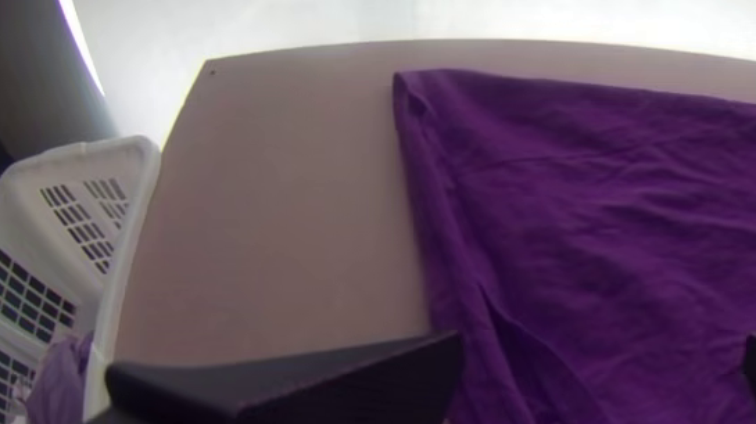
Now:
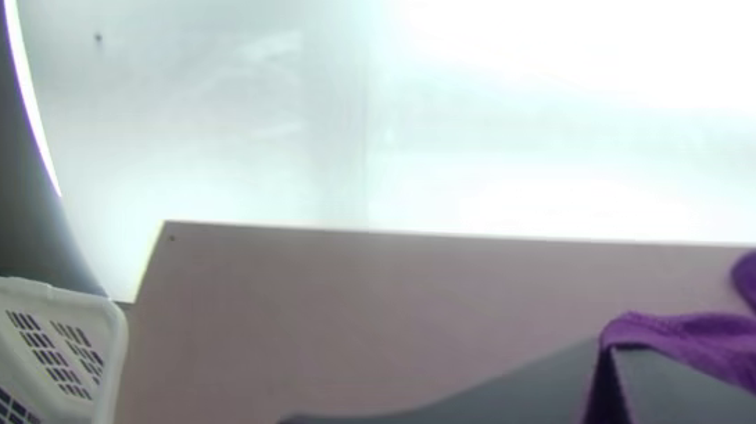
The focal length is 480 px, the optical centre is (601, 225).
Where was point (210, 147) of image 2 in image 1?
[254, 2]
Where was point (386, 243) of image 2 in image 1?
[434, 53]
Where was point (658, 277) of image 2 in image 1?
[719, 87]
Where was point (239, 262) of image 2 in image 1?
[281, 86]
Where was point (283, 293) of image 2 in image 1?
[326, 105]
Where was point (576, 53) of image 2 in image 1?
out of view
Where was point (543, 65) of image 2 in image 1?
out of view
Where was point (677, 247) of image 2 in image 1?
[738, 63]
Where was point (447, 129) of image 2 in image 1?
out of view
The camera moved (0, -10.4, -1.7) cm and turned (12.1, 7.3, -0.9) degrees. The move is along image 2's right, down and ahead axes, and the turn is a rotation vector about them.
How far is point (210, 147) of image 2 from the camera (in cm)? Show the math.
In image 1: (254, 2)
Lens distortion: too large to triangulate
Estimated depth ≈ 45.9 cm
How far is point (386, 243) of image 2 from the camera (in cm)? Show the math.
In image 1: (434, 53)
Lens distortion: too large to triangulate
Estimated depth ≈ 47.1 cm
